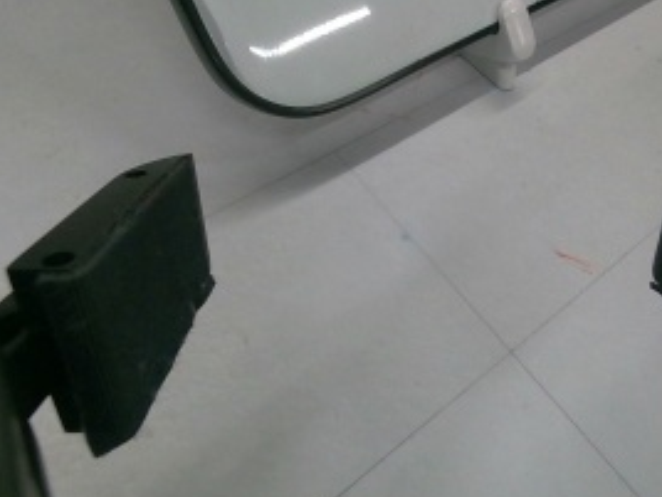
How far is the point at x=428, y=216 from me, looking through this camera in centimeters? Leave out the unit.
18.0

How far is the point at x=389, y=456 from me, looking through this camera in centimeters? Leave out the unit.
14.3

How far is the point at x=297, y=28 from me, looking through this camera in centimeters? Leave out the unit.
15.8

How far is the point at x=122, y=80 from me, looking through this camera in centimeters? Leave out the unit.
20.7

How far is the point at x=55, y=275 from me, looking through this camera in centimeters? Leave out the unit.
6.9

How far is the point at x=460, y=221 from me, looking through this camera in centimeters? Leave out the unit.
17.9

How far is the point at x=109, y=72 from where the picture was taken in centimeters? Leave out the unit.
20.9

